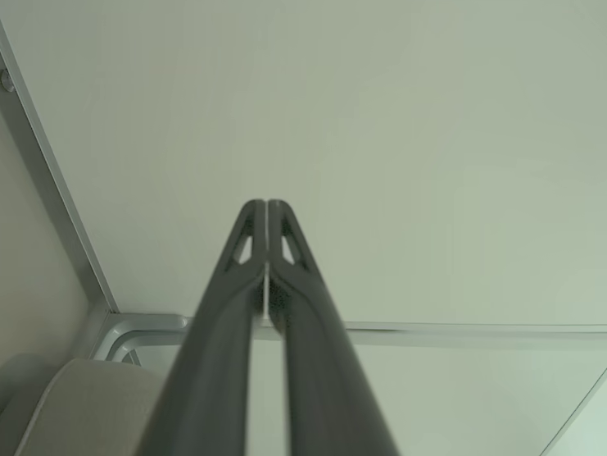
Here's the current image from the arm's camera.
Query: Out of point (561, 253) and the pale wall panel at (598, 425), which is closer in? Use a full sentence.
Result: In the comparison between point (561, 253) and the pale wall panel at (598, 425), the closer to the camera is point (561, 253).
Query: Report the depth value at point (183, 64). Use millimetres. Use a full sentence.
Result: The range from the camera to point (183, 64) is 545 mm.
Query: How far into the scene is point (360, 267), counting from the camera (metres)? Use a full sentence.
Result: Relative to the camera, point (360, 267) sits at a depth of 0.801 m.
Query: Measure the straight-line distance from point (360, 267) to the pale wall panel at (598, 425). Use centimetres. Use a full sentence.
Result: The straight-line distance between point (360, 267) and the pale wall panel at (598, 425) is 81.4 cm.
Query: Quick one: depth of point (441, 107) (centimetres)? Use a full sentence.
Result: From the lens, point (441, 107) is about 58.2 cm away.
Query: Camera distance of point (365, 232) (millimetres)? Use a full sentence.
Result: In camera coordinates, point (365, 232) has a depth of 743 mm.
